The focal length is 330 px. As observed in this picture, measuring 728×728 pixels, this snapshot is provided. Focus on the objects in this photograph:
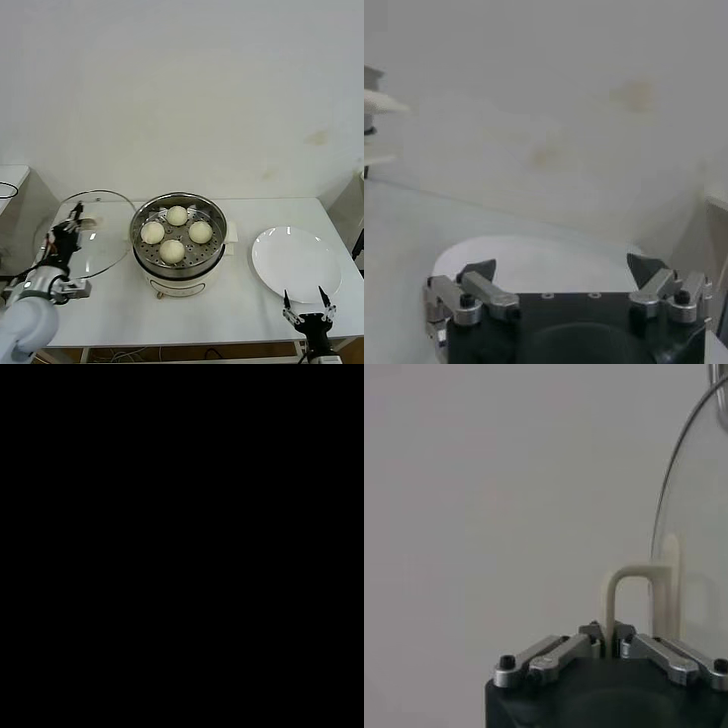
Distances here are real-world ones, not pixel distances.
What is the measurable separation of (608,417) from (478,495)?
0.943ft

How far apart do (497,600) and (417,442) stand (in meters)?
0.347

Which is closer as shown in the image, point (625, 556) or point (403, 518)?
point (625, 556)

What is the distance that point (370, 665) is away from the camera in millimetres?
702

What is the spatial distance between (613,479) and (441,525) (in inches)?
13.62

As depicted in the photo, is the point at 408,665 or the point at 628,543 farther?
the point at 408,665

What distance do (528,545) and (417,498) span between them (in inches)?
9.59

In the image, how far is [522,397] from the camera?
623 mm

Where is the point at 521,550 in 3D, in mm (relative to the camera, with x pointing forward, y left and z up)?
(634, 45, -9)

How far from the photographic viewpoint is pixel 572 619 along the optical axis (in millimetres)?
614

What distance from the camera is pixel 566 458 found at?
614 millimetres

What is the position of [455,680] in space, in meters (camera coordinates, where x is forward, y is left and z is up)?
(0.663, 0.174, -0.262)

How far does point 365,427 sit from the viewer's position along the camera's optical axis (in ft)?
2.309

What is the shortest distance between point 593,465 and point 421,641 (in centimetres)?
47.8

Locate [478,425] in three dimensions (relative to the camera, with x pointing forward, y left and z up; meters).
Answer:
(0.648, 0.126, 0.229)

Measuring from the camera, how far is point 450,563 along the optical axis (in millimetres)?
665

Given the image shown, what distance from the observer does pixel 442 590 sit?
668 mm

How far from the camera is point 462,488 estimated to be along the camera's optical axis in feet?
2.167

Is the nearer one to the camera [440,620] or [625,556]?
[625,556]

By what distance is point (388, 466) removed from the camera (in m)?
0.697

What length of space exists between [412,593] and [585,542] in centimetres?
35.5
